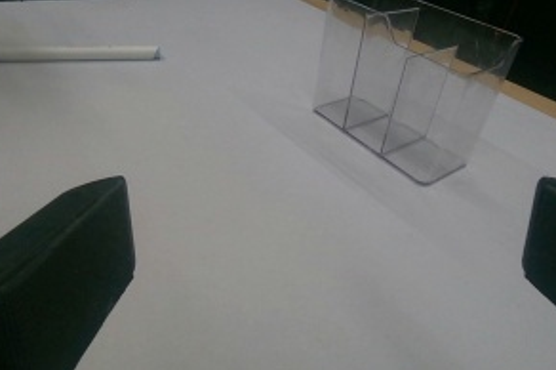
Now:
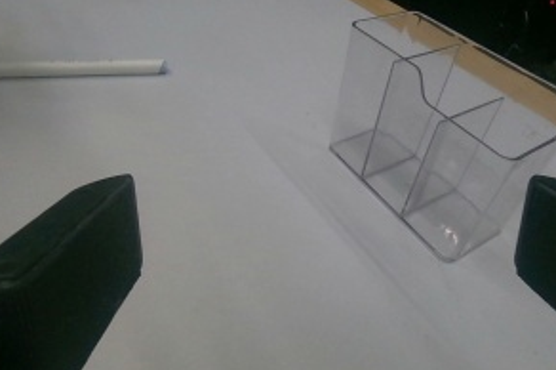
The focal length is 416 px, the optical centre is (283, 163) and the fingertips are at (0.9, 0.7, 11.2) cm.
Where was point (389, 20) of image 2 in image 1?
out of view
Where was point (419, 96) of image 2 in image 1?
[390, 41]
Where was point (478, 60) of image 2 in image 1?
[437, 17]
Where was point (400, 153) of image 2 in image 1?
[374, 113]
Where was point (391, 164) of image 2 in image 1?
[368, 120]
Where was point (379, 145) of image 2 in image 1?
[356, 107]
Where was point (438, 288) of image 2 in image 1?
[418, 204]
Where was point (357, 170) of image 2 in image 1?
[339, 124]
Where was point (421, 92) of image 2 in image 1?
[391, 37]
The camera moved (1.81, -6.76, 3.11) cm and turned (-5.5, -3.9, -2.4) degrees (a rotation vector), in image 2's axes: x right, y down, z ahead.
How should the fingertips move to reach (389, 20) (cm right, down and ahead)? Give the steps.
In image 1: out of view, so can't triangulate
Depth by eye ≈ 27.7 cm
Right of the camera = (x − centre x) × depth / focal length = (389 − 283) × 27.7 / 416 = 7.1 cm
Down from the camera = (y − centre y) × depth / focal length = (20 − 163) × 27.7 / 416 = -9.5 cm
From the fingertips = (right, down, depth) − fingertips = (7.1, -9.5, 27.7) − (0.9, 0.7, 11.2) = (6.2, -10.2, 16.5) cm
Between the fingers? no
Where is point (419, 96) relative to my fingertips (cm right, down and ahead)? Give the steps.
In image 1: (390, 41)
Lens distortion: small
Without the rotation = (390, 41) rotated by (5.5, 3.9, 2.4) degrees = (431, -1)
Disparity in y = -1 − 96 = -97 px
Pixels from centre = -1 − 163 = -164 px
Depth = (focal length × move down − pixels from centre × move ahead) / disparity = (416 × (-6.76) − (-164) × 3.11) / (-97) = (-2812.16 − (-510.04)) / (-97) = -2302.12 / (-97) = 23.7 cm
Right of the camera = (x − centre x) × depth / focal length = (419 − 283) × 23.7 / 416 = 7.7 cm
Down from the camera = (y − centre y) × depth / focal length = (96 − 163) × 23.7 / 416 = -3.8 cm
From the fingertips = (right, down, depth) − fingertips = (7.7, -3.8, 23.7) − (0.9, 0.7, 11.2) = (6.8, -4.5, 12.5) cm
Between the fingers? no
